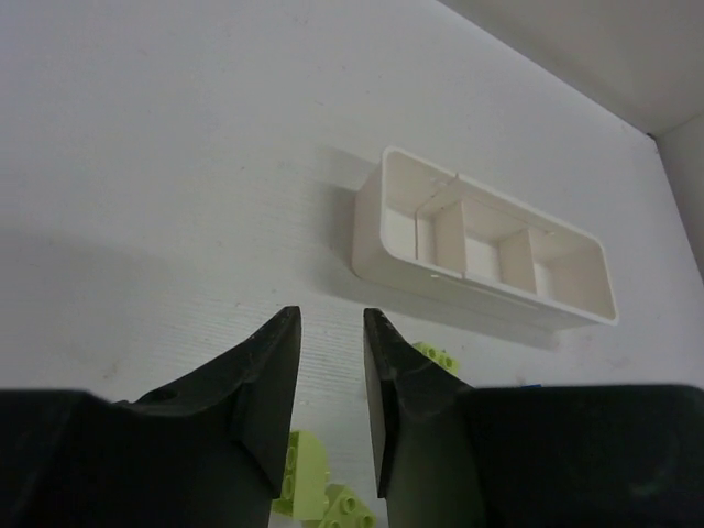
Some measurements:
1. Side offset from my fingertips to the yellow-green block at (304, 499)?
0.02 metres to the left, more or less.
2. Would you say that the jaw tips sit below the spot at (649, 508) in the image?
No.
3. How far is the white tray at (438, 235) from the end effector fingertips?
The white tray at (438, 235) is 0.27 metres away.
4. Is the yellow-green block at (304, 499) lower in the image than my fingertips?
Yes.
